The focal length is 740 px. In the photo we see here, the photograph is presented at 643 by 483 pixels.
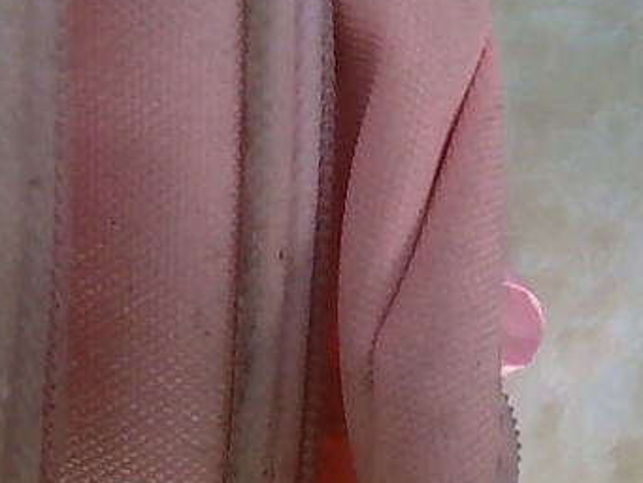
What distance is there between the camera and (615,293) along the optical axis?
0.238 m

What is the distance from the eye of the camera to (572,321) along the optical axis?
231 millimetres

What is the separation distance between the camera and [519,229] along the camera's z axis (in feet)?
0.724

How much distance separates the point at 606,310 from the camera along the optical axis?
0.236 meters

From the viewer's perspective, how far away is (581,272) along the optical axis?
231mm

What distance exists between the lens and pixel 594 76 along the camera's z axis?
0.744ft

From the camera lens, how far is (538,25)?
0.714ft

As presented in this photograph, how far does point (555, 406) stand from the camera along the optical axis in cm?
23.1

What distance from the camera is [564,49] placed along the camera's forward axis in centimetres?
22.2

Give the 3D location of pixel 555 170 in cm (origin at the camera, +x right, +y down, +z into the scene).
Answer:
(7.2, -2.2, 22.4)
